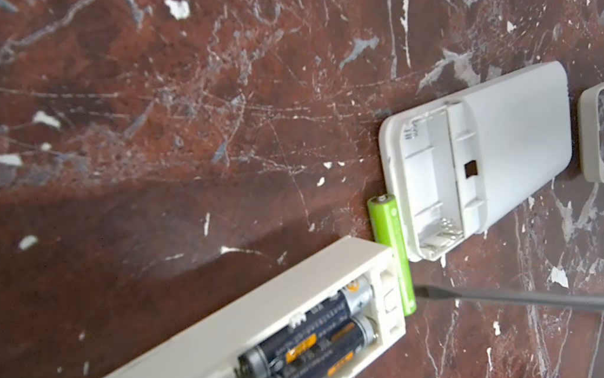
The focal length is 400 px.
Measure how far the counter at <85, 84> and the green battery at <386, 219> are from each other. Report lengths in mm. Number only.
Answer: 102
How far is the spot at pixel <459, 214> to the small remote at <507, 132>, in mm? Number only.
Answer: 41
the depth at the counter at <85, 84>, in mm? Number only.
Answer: 90
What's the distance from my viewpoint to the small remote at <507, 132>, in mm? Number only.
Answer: 171
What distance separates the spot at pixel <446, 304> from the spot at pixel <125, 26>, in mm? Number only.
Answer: 163
